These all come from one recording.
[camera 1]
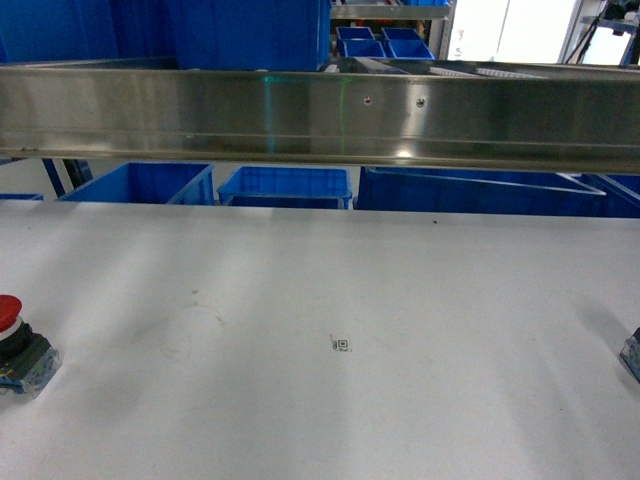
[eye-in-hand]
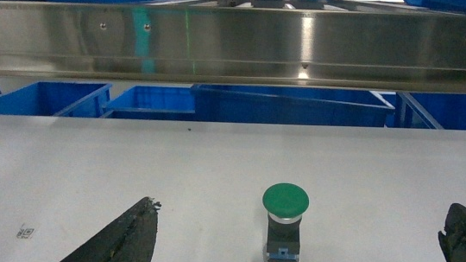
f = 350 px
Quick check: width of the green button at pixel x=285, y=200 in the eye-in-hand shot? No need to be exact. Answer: Looks like 4 cm.
